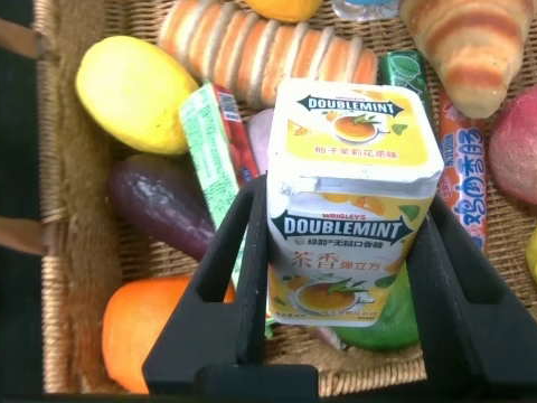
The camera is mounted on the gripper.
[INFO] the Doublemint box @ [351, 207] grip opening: 5cm
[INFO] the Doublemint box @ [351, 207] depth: 10cm
